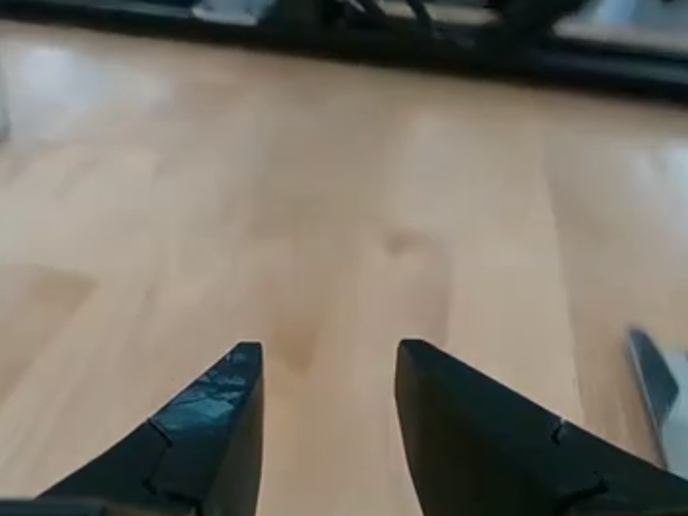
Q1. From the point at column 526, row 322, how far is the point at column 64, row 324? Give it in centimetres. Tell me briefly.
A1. Estimated: 18.1 cm.

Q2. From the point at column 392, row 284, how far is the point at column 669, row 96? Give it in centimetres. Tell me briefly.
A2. Estimated: 30.6 cm.

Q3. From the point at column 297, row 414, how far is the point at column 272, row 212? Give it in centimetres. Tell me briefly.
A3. Estimated: 12.5 cm.

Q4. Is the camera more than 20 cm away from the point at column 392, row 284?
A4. Yes.

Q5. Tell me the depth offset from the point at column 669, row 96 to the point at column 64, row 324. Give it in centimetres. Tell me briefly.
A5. Close to -23.5 cm.

